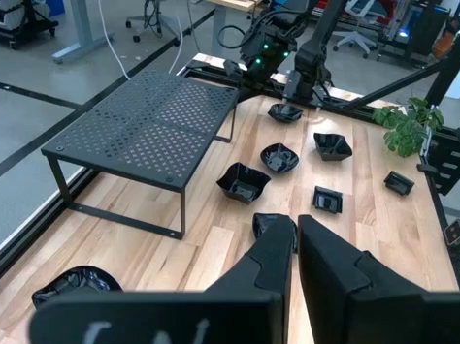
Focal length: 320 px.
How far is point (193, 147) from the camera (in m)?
0.511
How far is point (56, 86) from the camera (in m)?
2.232
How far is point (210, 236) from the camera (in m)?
0.552
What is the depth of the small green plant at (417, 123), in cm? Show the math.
Actual size ≈ 16.4 cm
Edge pixels: (384, 135), (441, 115)
Apparent size = √((441 - 384)² + (135 - 115)²) = 60 px
Depth = focal length × actual size / apparent size = 320 × 16.4 / 60 = 87.5 cm
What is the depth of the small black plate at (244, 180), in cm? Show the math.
Actual size ≈ 8.1 cm
Edge pixels: (225, 174), (261, 192)
Apparent size = √((261 - 225)² + (192 - 174)²) = 40 px
Depth = focal length × actual size / apparent size = 320 × 8.1 / 40 = 64.8 cm
